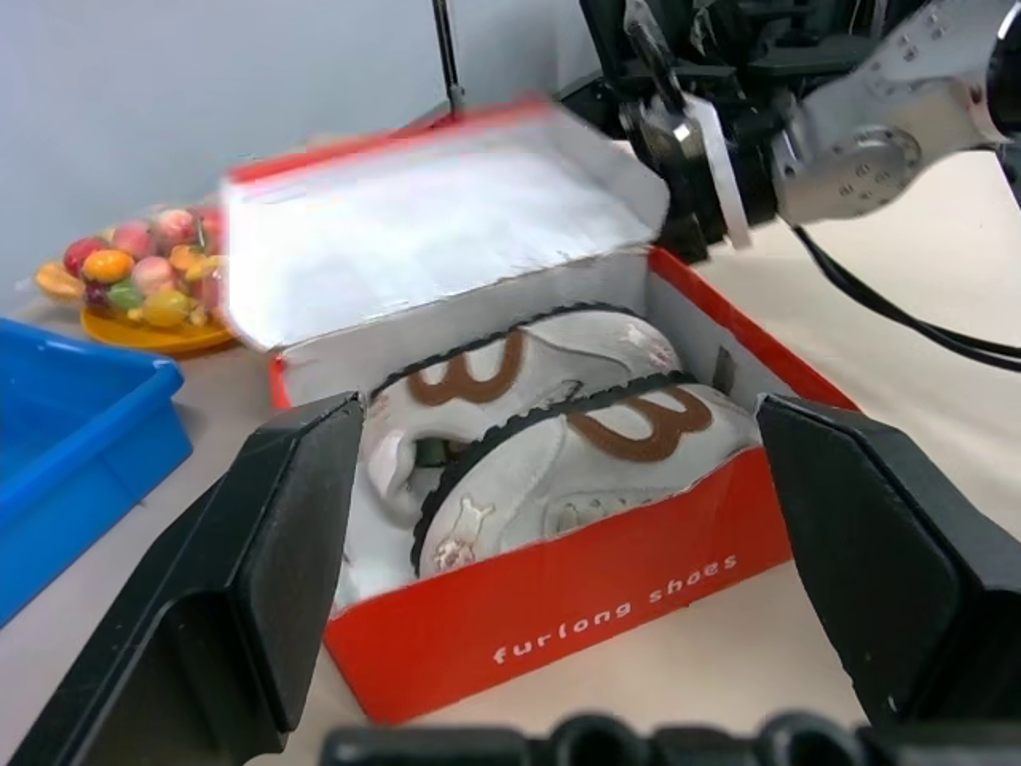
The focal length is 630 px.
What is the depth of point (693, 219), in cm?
32.6
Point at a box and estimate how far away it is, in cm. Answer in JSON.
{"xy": [441, 238], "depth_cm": 32.7}
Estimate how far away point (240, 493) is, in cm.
6.9
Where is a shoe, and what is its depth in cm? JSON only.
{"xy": [565, 466], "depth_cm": 23.5}
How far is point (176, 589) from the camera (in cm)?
5.9
